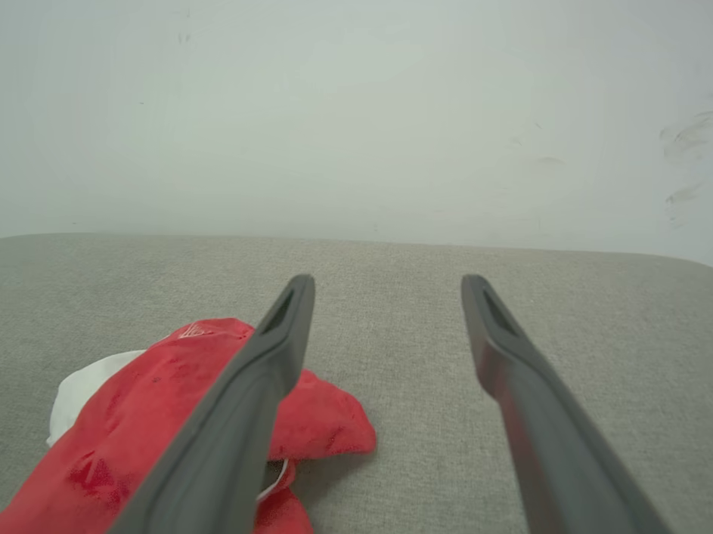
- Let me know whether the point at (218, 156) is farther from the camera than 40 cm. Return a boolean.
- true
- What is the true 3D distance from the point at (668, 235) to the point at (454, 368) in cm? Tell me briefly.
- About 51.9 cm.
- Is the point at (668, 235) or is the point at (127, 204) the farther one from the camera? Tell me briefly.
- The point at (127, 204), it's more distant.
